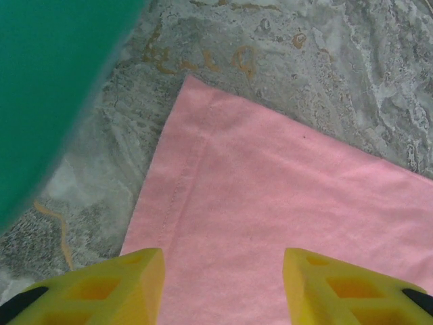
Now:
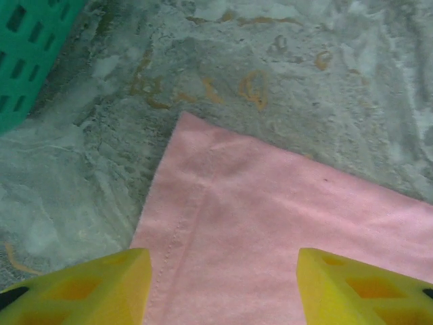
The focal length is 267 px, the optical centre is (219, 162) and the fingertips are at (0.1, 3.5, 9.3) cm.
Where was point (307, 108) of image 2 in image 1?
[287, 79]
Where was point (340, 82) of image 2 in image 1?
[313, 59]
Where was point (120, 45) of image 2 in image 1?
[135, 19]
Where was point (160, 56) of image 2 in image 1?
[168, 31]
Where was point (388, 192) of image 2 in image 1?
[355, 150]
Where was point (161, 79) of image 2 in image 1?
[169, 49]
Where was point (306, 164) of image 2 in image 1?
[288, 123]
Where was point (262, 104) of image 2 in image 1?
[251, 74]
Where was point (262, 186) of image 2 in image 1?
[252, 140]
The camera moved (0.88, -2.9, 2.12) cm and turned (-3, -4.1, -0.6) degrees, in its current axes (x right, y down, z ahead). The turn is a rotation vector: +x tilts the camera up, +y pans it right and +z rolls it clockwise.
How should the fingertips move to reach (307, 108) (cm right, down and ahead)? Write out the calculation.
Same point in image 1: (287, 79)
Lens distortion: small
Without the rotation = (287, 79) rotated by (3, 4.1, 0.6) degrees = (310, 62)
Shift in y = 62 - 108 = -46 px
Pixels from centre = 62 - 162 = -100 px
Depth = (focal length * move down - pixels from centre * move ahead) / shift = (267 * (-2.9) - (-100) * 2.12) / (-46) = (-774.3 - (-212)) / (-46) = -562.3 / (-46) = 12.2 cm
Right of the camera = (x - centre x) * depth / focal length = (307 - 219) * 12.2 / 267 = 4.0 cm
Down from the camera = (y - centre y) * depth / focal length = (108 - 162) * 12.2 / 267 = -2.5 cm
From the fingertips = (right, down, depth) - fingertips = (4.0, -2.5, 12.2) - (0.1, 3.5, 9.3) = (3.9, -6.0, 2.9) cm
Between the fingers? no
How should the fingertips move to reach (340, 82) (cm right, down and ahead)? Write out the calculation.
Same point in image 1: (313, 59)
Lens distortion: small
Without the rotation = (313, 59) rotated by (3, 4.1, 0.6) degrees = (339, 40)
Shift in y = 40 - 82 = -42 px
Pixels from centre = 40 - 162 = -122 px
Depth = (focal length * move down - pixels from centre * move ahead) / shift = (267 * (-2.9) - (-122) * 2.12) / (-42) = (-774.3 - (-258.64)) / (-42) = -515.66 / (-42) = 12.3 cm
Right of the camera = (x - centre x) * depth / focal length = (340 - 219) * 12.3 / 267 = 5.6 cm
Down from the camera = (y - centre y) * depth / focal length = (82 - 162) * 12.3 / 267 = -3.7 cm
From the fingertips = (right, down, depth) - fingertips = (5.6, -3.7, 12.3) - (0.1, 3.5, 9.3) = (5.5, -7.2, 3.0) cm
Between the fingers? no
